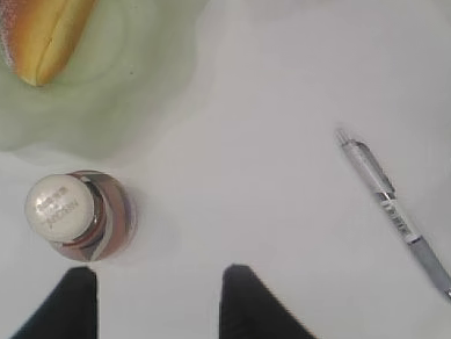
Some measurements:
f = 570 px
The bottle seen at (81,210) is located fifteen centimetres from the end effector's fingertips.
